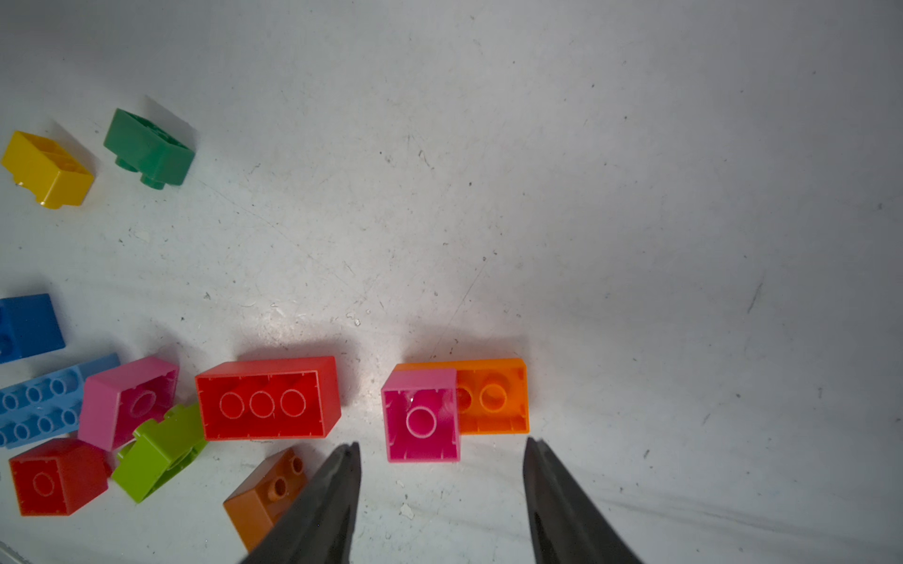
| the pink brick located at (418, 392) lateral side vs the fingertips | left |
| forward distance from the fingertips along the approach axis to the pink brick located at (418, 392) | 4 cm |
